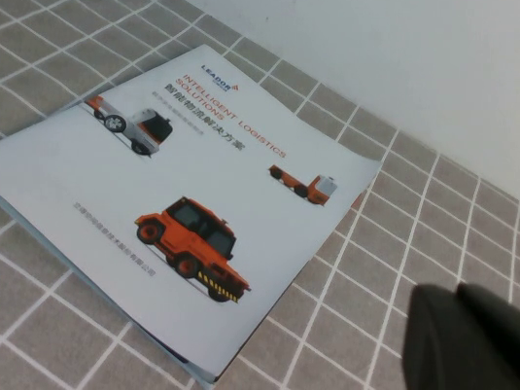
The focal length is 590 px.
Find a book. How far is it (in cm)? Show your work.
Position in the image: (178, 188)
Endpoints: (77, 105), (295, 276)
Apparent span = √((295 − 77)² + (276 − 105)²) = 277 px
Actual span ≈ 20.4 cm
Distance from the camera = focal length × actual span ÷ apparent span = 590 × 20.4 ÷ 277 = 43.5 cm
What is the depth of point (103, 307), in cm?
34.4
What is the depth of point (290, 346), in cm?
37.7
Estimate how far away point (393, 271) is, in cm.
46.3
